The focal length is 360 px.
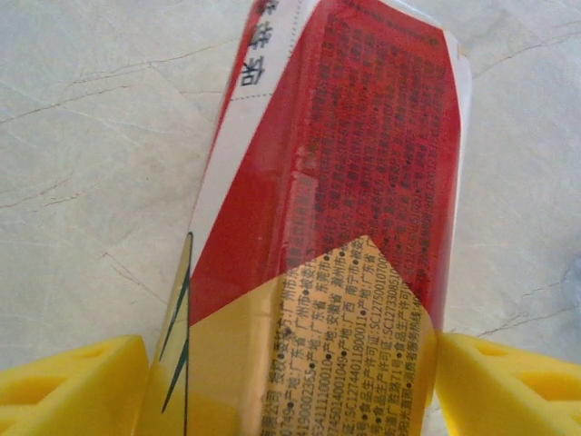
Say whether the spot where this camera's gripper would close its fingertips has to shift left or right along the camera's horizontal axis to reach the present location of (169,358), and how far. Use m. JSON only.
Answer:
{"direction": "left", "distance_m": 0.025}

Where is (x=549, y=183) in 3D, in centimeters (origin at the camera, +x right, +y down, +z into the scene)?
(11.6, -1.5, 15.5)

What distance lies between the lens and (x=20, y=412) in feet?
0.19

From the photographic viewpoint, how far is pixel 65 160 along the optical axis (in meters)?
0.13

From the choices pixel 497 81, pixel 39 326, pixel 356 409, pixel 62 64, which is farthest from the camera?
pixel 497 81

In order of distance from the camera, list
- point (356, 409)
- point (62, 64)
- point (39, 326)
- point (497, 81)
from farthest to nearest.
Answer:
1. point (497, 81)
2. point (62, 64)
3. point (39, 326)
4. point (356, 409)

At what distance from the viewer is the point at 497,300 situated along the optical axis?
13.9 centimetres

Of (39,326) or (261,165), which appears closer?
(261,165)

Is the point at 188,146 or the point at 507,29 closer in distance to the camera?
the point at 188,146

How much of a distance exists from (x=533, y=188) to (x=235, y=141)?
142 millimetres

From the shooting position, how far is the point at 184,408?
2.69 inches

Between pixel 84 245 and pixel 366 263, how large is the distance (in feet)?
0.32

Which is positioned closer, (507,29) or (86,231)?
(86,231)

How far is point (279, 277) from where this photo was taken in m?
0.06

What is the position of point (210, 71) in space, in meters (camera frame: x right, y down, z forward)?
(-0.030, -0.060, 0.143)

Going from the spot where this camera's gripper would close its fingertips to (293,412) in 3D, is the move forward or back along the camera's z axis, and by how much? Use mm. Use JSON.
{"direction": "back", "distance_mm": 31}

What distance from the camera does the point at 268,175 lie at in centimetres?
6.8

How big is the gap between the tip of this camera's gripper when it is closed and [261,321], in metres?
0.04

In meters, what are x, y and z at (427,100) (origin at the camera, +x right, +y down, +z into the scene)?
(0.032, -0.027, 0.080)

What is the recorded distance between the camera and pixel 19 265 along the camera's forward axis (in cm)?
11.7

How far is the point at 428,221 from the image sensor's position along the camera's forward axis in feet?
0.26

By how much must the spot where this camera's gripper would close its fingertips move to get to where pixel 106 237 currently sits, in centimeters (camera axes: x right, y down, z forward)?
(-6.3, -2.9, 3.0)

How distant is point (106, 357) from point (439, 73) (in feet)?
0.32

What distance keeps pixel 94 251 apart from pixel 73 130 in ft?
0.15

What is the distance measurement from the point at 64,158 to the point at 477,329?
0.544 ft

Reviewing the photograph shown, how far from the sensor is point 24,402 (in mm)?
70

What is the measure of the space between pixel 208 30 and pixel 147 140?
0.06 metres
